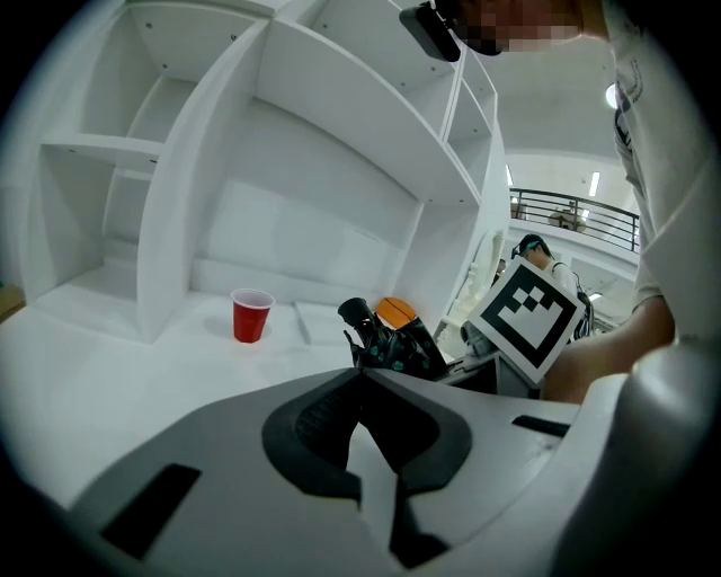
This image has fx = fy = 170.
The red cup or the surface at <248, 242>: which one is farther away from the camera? The surface at <248, 242>
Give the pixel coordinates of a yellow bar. Yellow bar not found
